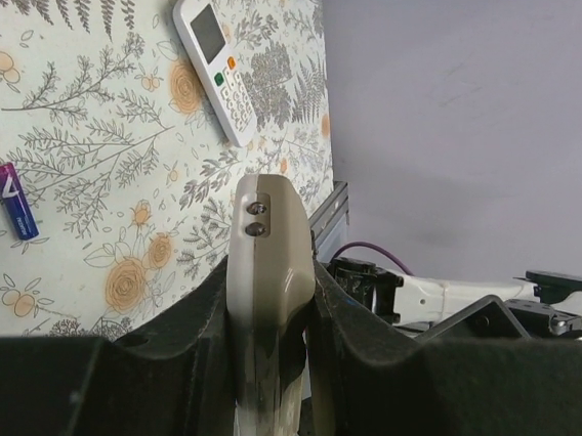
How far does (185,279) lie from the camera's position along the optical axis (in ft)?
1.192

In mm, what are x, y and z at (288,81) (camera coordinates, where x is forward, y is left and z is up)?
(528, 4, 180)

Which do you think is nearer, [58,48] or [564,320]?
[58,48]

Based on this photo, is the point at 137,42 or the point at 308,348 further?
the point at 137,42

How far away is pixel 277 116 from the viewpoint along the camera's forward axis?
50.7 cm

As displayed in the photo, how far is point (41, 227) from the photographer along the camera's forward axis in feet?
0.760

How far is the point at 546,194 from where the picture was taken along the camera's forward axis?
662 mm

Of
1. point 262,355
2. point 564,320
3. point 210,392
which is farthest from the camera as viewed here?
point 564,320

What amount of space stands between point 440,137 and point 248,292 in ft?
2.191

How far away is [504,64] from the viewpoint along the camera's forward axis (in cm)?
60.3

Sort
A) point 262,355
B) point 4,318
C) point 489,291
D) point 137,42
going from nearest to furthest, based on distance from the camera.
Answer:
point 262,355 < point 4,318 < point 137,42 < point 489,291

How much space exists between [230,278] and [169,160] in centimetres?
25.9

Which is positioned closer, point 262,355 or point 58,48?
point 262,355

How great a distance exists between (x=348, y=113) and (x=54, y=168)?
0.571m

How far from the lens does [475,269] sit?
0.768m

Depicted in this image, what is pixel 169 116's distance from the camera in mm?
326

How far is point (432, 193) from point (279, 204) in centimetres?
68.2

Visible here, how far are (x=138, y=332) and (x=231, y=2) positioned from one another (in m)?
0.394

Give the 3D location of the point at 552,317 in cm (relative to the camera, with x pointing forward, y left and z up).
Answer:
(31.4, -20.2, -7.7)

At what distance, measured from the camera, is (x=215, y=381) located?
8.3cm

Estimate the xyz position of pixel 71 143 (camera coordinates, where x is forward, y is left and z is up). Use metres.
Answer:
(0.245, 0.138, 0.046)

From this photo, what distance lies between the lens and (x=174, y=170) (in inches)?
13.30

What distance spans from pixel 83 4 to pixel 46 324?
0.201 m
